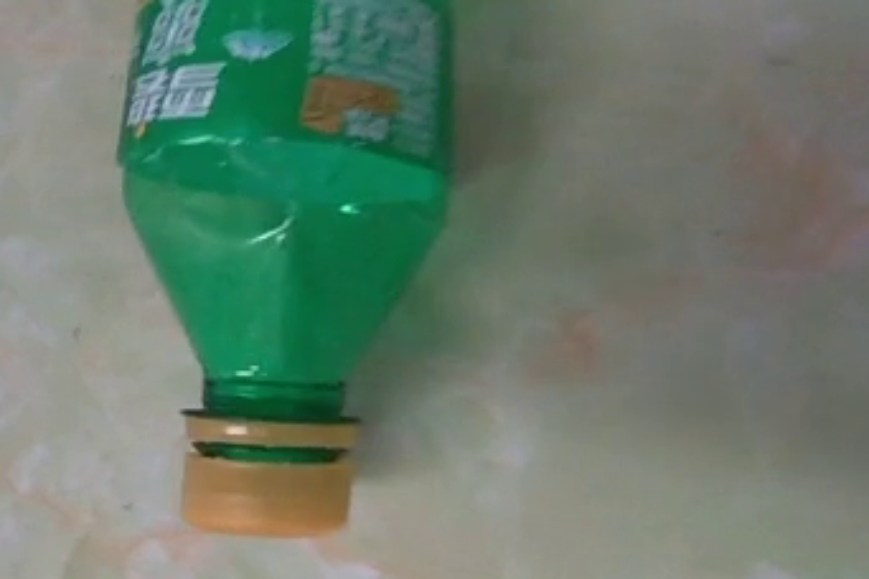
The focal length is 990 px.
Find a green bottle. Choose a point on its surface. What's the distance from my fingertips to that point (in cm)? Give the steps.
Where the fingertips would meet: at (384, 576), depth ≈ 9.3 cm
Green bottle: at (288, 135), depth ≈ 16.1 cm
Forward = object depth - fingertip depth = 16.1 - 9.3 = 6.8 cm
Right of the fingertips ≈ -1.4 cm
Down from the fingertips ≈ -4.5 cm
Total distance = sqrt(forward^2 + right^2 + down^2) = sqrt(6.8^2 + (-1.4)^2 + (-4.5)^2) = 8.3 cm
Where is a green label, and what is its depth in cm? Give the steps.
Pixel: (252, 49)
Edge pixels: (132, 63), (447, 68)
Size in pixels = sqrt((447 - 132)^2 + (68 - 63)^2) = 315 px
Physical size ≈ 5.6 cm
Distance = focal length * physical size / size in pixels = 990 * 5.6 / 315 = 17.6 cm
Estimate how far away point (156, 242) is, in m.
0.17
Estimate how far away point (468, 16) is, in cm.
21.5
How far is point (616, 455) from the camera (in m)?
0.18
